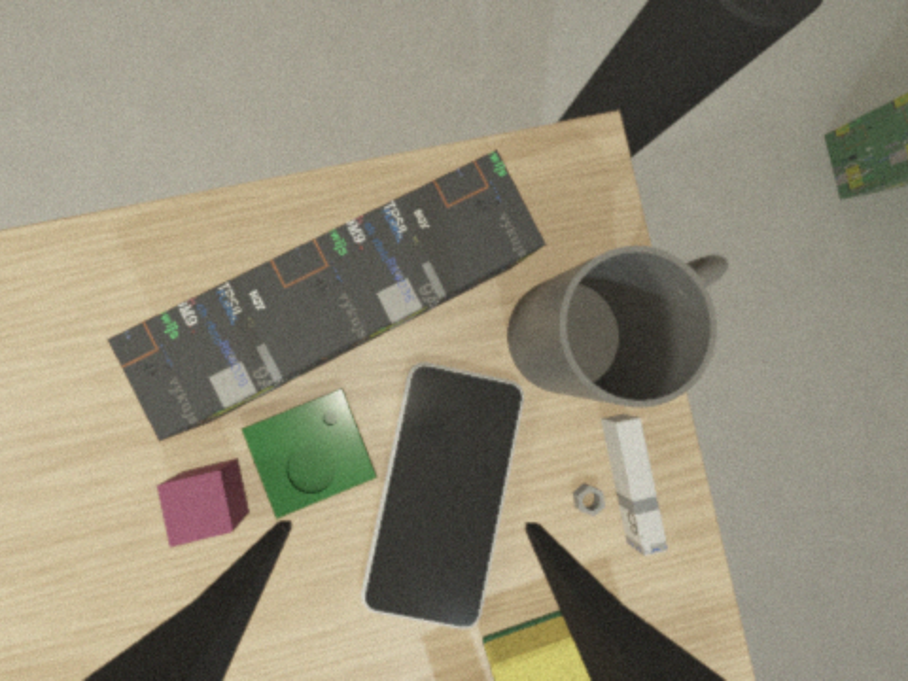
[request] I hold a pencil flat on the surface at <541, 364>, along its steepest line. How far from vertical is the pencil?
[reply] 0°.
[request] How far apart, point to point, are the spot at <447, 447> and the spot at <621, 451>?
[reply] 10cm.
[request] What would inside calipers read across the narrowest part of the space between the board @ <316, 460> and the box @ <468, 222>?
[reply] 1cm.
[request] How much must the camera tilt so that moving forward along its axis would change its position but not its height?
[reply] 81°.
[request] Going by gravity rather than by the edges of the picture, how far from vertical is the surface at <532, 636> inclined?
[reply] 1°.
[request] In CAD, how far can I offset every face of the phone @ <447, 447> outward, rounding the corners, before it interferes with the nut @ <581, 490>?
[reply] 4cm.
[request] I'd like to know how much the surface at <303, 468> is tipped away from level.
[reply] 0°.
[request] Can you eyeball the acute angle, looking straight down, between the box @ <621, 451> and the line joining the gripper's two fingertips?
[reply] 78°.
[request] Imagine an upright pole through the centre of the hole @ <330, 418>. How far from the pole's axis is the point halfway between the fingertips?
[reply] 5cm.
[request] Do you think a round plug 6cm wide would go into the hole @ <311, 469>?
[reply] No.
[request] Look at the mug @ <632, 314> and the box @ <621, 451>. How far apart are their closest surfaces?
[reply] 2cm.
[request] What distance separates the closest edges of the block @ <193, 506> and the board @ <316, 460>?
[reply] 1cm.
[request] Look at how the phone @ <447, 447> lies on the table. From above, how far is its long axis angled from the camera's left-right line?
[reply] 78°.
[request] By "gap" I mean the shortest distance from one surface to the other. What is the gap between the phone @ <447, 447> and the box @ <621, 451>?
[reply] 5cm.
